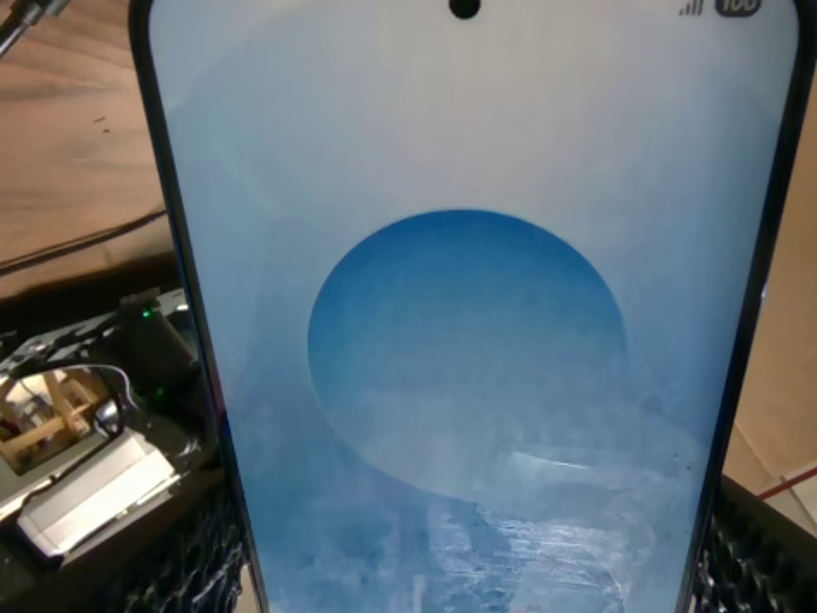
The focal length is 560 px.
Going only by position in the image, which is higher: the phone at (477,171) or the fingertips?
the phone at (477,171)
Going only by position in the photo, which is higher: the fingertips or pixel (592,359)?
pixel (592,359)
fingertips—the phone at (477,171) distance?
5.6 centimetres
